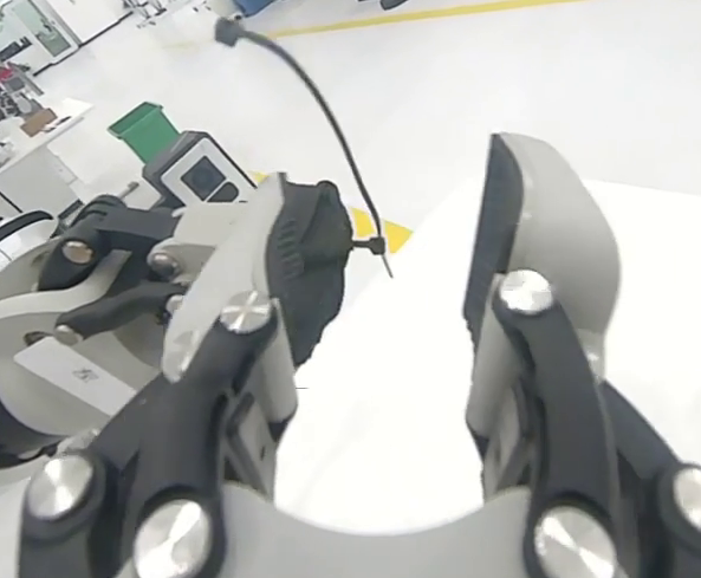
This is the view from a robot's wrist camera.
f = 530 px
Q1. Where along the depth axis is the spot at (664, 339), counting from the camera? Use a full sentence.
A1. Seen from the camera, the spot at (664, 339) lies at a depth of 34.5 cm.

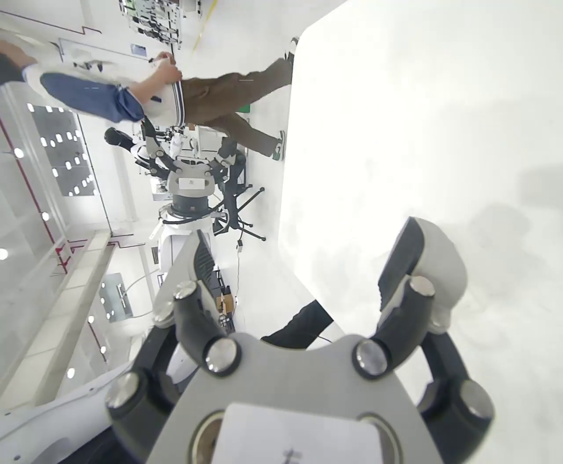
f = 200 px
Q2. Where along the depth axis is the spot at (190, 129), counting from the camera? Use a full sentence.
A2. Seen from the camera, the spot at (190, 129) lies at a depth of 235.7 cm.

